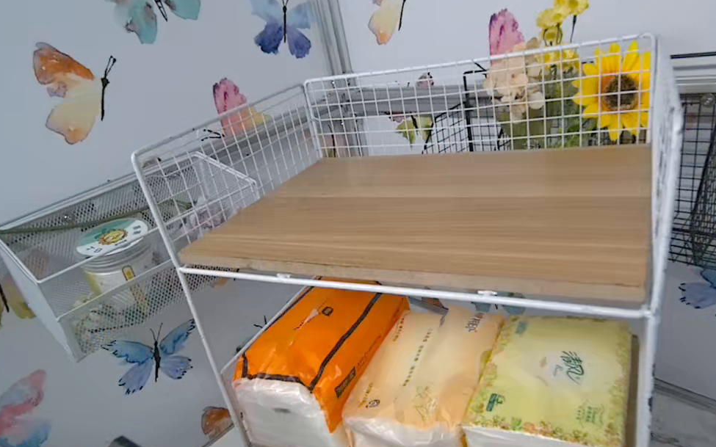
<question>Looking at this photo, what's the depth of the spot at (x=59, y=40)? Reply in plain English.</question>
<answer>It's 653 millimeters away.</answer>
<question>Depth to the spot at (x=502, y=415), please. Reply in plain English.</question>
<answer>Roughly 299 millimeters from the viewpoint.</answer>
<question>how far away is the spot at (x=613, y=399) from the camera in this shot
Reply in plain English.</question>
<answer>It's about 289 millimeters away.</answer>
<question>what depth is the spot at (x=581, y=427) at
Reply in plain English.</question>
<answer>Estimated at 276 millimeters.</answer>
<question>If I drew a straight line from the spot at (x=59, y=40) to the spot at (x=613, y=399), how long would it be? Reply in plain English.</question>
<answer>Approximately 710 millimeters.</answer>
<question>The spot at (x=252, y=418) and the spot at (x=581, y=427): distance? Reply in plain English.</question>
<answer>Straight line: 244 millimeters.</answer>
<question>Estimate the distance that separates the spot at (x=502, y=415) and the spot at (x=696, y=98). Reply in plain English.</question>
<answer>Roughly 421 millimeters in a straight line.</answer>
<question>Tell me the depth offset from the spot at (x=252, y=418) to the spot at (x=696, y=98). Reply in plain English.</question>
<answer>Something like 134 millimeters.</answer>
